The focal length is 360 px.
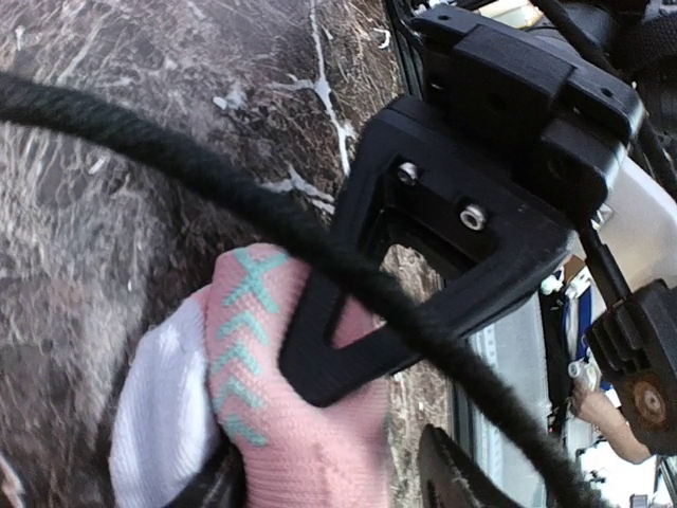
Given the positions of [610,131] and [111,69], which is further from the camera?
[111,69]

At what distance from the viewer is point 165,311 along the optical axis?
94mm

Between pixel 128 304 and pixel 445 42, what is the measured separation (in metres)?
0.11

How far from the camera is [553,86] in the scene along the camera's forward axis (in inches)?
2.42

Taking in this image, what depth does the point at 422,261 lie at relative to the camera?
0.755ft

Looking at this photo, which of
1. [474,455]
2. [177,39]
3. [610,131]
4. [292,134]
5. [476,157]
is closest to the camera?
[610,131]

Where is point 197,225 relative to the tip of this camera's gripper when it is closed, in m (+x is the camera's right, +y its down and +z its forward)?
(-0.044, -0.063, 0.016)

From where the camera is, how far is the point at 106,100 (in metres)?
0.09

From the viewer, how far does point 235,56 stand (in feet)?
0.44

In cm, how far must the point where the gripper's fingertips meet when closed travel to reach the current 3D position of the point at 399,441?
9.5

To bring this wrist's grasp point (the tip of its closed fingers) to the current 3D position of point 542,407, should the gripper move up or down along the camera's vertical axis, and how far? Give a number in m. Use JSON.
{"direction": "down", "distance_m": 0.218}

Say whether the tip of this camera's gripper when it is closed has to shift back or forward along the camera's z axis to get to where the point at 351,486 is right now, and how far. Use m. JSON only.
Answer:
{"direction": "back", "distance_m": 0.022}

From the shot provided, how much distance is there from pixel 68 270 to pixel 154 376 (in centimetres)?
3.4

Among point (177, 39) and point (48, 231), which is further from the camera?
point (177, 39)

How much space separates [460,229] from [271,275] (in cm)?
4.9

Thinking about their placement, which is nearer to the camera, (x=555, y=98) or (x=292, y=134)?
(x=555, y=98)

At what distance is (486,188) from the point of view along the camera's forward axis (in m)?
0.08

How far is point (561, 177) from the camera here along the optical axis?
0.218ft

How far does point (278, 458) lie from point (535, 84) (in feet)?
0.32

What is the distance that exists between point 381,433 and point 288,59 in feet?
0.55

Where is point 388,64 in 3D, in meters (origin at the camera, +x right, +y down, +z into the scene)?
(0.050, -0.161, 0.274)

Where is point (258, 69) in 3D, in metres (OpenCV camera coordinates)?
(-0.032, -0.083, 0.146)

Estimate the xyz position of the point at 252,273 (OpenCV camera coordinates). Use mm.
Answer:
(-18, 4, 86)

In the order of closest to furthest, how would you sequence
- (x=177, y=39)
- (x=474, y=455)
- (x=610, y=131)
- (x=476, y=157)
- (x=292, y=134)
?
(x=610, y=131), (x=476, y=157), (x=177, y=39), (x=292, y=134), (x=474, y=455)

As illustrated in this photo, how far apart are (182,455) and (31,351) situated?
0.04 meters

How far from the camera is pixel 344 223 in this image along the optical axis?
3.76 inches

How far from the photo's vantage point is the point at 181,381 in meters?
0.07
